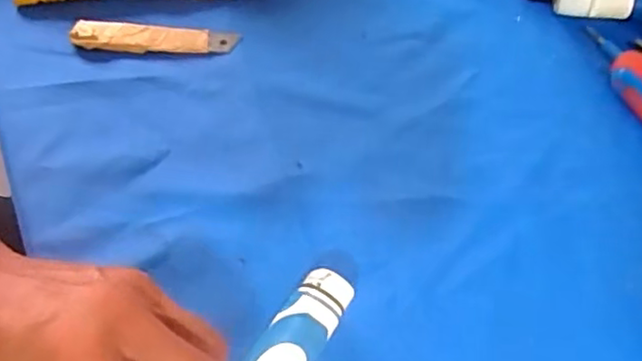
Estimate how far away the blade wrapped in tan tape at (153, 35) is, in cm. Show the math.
Endpoints: (68, 33), (234, 47)
Real size ≈ 11.3 cm
Size in the image = √((234 - 68)² + (47 - 33)²) = 167 px
Focal length ≈ 650 px
Depth = focal length × real size / size in the image = 650 × 11.3 / 167 = 44.0 cm
